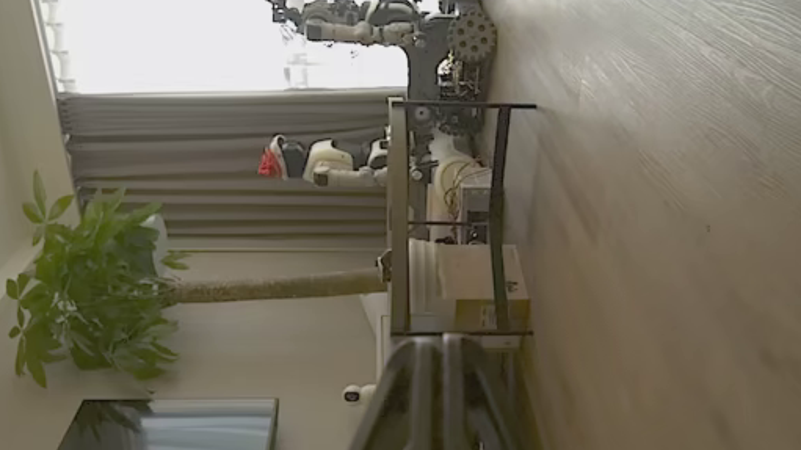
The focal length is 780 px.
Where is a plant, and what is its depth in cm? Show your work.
Pixel: (90, 290)
Endpoints: (88, 370), (97, 189)
Size in pixels = sqrt((97 - 88)**2 + (370 - 189)**2) = 181 px
Real size ~ 95.0 cm
Distance from the camera = focal length * real size / size in pixels = 780 * 95.0 / 181 = 409.4 cm
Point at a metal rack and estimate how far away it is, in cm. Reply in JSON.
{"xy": [458, 207], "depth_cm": 316.4}
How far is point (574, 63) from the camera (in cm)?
201.8
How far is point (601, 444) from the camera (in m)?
1.856
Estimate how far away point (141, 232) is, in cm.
399.2
